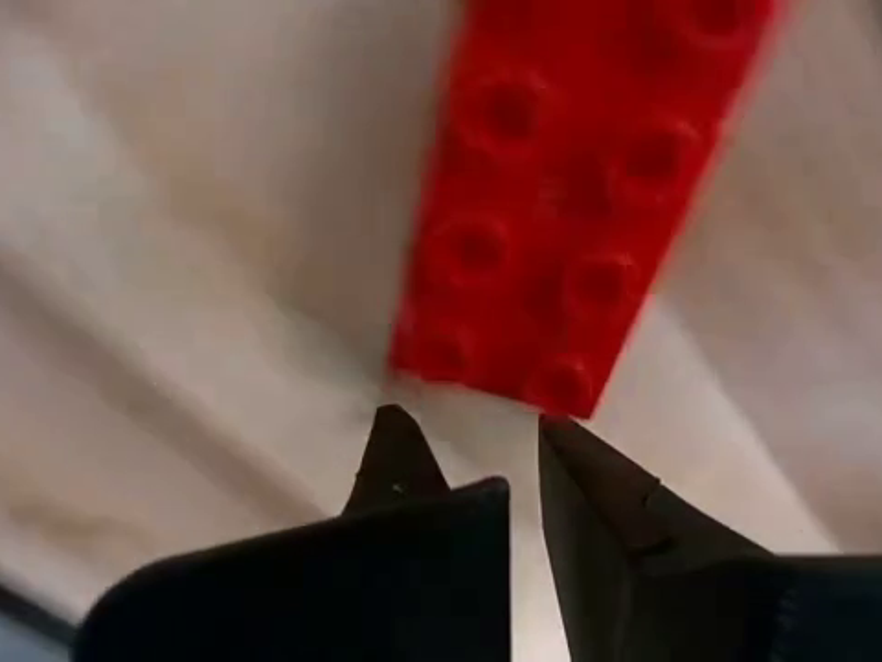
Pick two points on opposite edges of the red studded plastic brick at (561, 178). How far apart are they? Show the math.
Physical span ≈ 3.5 cm
Endpoints: (436, 145), (686, 212)
Span in pixels = √((686 − 436)² + (212 − 145)²) = 259 px
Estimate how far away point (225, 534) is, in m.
0.146
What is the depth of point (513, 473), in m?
0.126
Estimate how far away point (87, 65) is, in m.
0.089
